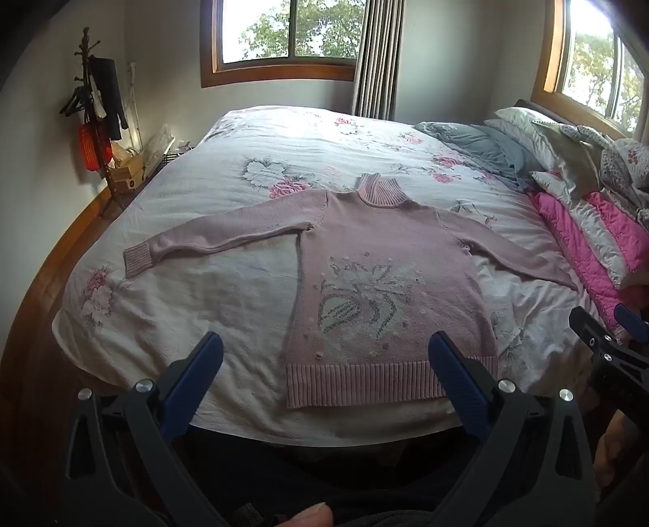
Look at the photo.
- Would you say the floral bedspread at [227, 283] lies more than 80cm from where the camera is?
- no
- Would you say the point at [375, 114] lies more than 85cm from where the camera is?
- yes
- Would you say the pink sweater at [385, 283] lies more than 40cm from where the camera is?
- yes
